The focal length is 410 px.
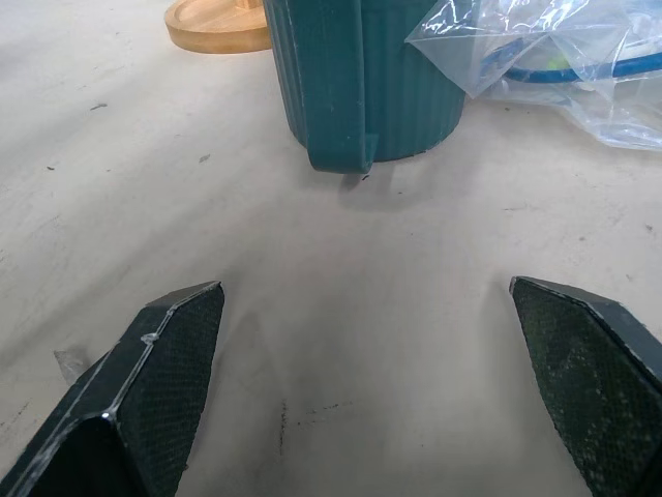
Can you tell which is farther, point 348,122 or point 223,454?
point 348,122

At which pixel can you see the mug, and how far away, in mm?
(357, 83), 109 mm

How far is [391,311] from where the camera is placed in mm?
108

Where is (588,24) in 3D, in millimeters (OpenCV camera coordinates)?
(86, -73, 132)

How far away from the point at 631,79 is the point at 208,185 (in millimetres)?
160

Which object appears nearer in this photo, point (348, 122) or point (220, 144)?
point (348, 122)

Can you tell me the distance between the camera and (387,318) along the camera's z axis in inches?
4.20

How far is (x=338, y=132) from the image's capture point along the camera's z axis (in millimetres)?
124

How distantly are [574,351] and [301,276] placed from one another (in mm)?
70

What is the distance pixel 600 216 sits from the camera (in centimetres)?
12.2

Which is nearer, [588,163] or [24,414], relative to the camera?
[24,414]

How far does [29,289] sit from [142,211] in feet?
0.141

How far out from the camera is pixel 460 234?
0.124 m

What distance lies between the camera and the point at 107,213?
0.150 metres

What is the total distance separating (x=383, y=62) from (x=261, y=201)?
0.198 feet

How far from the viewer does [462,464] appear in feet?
0.268

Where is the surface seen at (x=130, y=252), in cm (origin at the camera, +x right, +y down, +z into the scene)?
(-6.4, 0.1, 13.4)

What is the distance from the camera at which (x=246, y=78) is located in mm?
217
